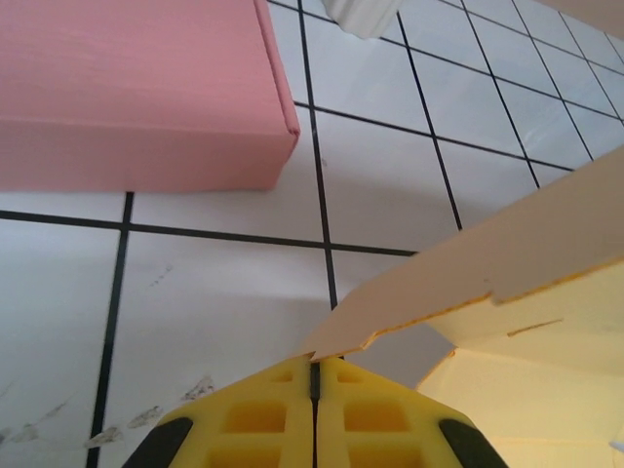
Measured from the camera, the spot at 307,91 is 25.8 cm away.
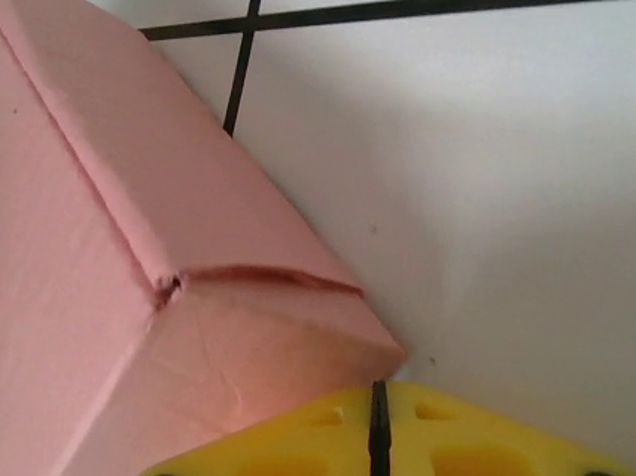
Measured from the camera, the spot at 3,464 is 9.1 cm away.
